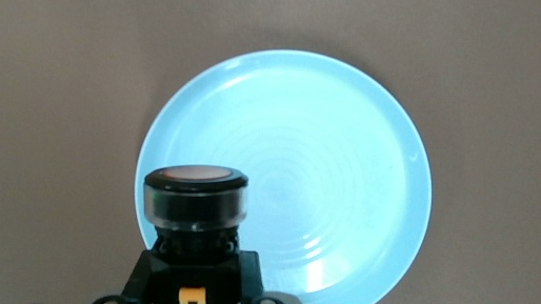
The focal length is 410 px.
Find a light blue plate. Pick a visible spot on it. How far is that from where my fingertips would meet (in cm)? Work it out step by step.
Where the fingertips would meet: pixel (198, 289), depth ≈ 16.4 cm
Light blue plate: pixel (327, 146), depth ≈ 26.5 cm
Ahead = object depth - fingertip depth = 26.5 - 16.4 = 10.1 cm
Right of the fingertips ≈ 7.7 cm
Down from the fingertips ≈ -5.5 cm
Straight-line distance = √(ahead² + right² + down²) = √(10.1² + 7.7² + (-5.5)²) = 13.8 cm
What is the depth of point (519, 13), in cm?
24.7
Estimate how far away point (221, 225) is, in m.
0.130
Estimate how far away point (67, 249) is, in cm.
29.5
